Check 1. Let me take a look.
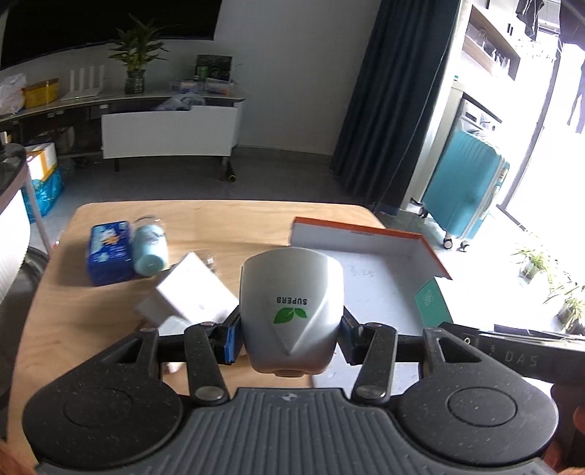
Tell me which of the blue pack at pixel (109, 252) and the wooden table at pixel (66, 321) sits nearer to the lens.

The wooden table

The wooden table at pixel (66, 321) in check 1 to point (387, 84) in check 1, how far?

~1.514 m

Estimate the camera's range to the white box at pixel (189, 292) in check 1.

~0.240 m

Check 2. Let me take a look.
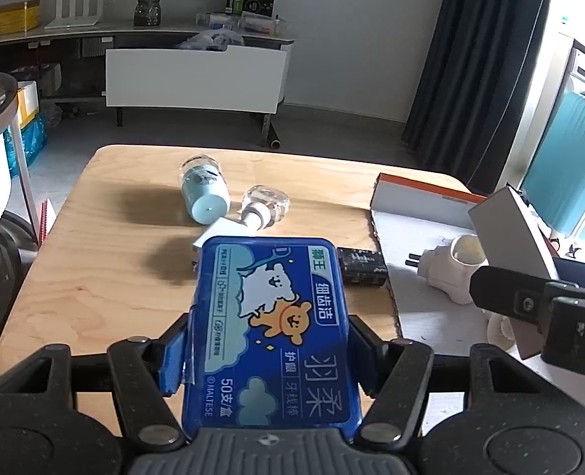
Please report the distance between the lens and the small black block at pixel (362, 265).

~0.334 m

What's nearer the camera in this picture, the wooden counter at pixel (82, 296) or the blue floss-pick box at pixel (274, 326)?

The blue floss-pick box

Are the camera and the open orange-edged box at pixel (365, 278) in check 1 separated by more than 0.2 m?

Yep

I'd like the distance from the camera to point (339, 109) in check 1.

~1.537 m

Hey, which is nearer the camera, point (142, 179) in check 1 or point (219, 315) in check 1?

Point (219, 315) in check 1

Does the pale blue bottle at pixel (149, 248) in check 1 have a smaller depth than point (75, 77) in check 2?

Yep

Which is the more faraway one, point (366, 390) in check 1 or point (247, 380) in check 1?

Point (247, 380) in check 1

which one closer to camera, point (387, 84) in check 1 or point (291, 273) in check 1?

Point (291, 273) in check 1

